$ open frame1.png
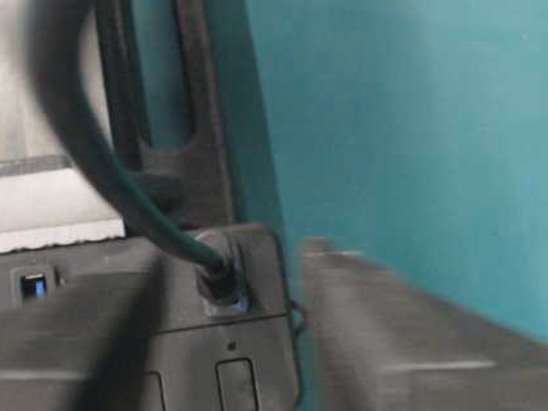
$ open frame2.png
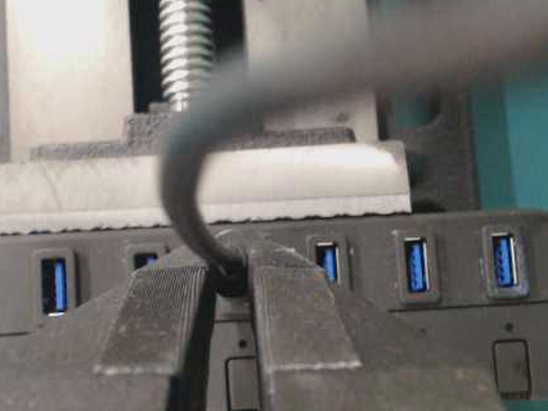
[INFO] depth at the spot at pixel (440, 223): 198 millimetres
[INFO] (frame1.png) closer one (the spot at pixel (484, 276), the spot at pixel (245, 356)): The spot at pixel (245, 356)
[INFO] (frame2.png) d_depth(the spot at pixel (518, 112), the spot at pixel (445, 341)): 68 millimetres
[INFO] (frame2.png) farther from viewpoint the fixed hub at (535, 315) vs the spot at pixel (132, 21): The spot at pixel (132, 21)
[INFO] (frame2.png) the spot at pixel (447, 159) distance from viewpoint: 246 millimetres
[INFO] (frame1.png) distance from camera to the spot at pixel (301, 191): 254 millimetres
